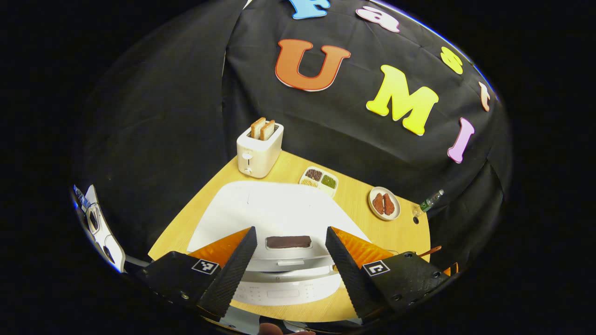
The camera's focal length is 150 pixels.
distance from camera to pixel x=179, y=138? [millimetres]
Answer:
around 517 mm
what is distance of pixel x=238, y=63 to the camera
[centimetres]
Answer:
around 46.9 cm
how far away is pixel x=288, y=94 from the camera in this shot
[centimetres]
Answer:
around 56.4 cm
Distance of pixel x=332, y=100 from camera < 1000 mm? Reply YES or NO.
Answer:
YES
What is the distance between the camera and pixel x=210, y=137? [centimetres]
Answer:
around 68.3 cm
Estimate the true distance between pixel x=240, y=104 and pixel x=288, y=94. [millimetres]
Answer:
around 256 mm
